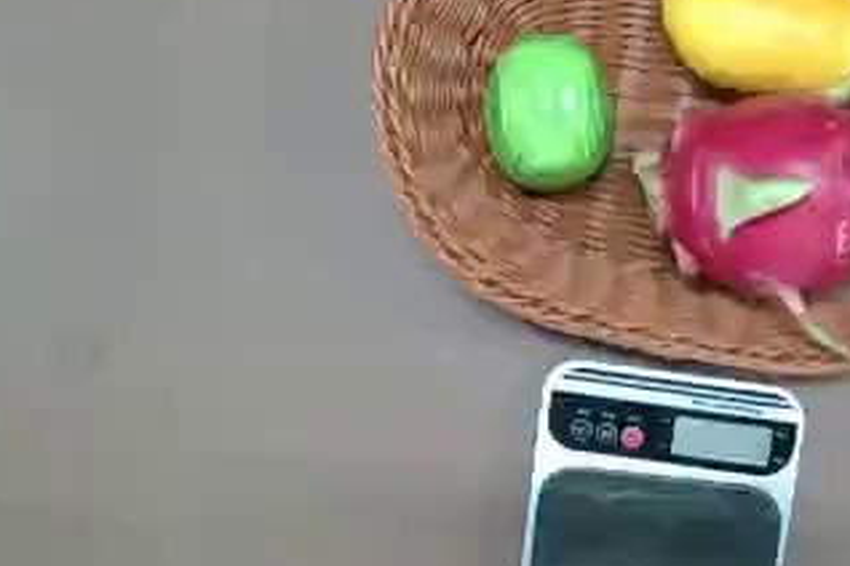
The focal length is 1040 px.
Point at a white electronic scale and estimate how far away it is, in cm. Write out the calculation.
Location: (661, 489)
Edge pixels: (528, 529), (780, 561)
Span in the image = sqrt((780 - 528)**2 + (561 - 529)**2) = 254 px
True span ~ 14.3 cm
Distance from the camera = focal length * true span / span in the image = 1040 * 14.3 / 254 = 58.6 cm
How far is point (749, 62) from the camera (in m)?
0.514
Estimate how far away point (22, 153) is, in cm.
59.7
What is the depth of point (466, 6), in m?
0.549
